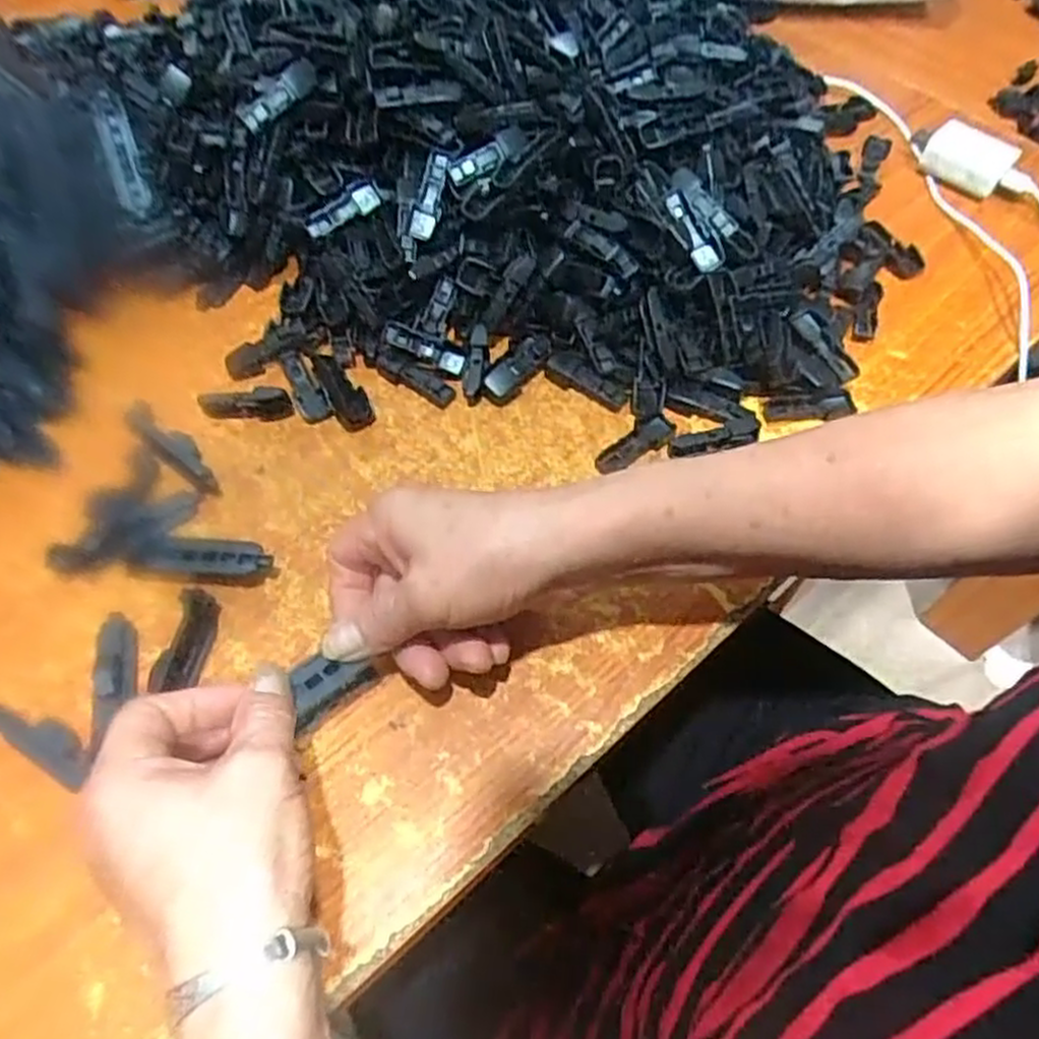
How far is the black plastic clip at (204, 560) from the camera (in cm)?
38.7
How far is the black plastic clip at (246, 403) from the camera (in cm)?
43.6
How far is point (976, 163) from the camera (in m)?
0.526
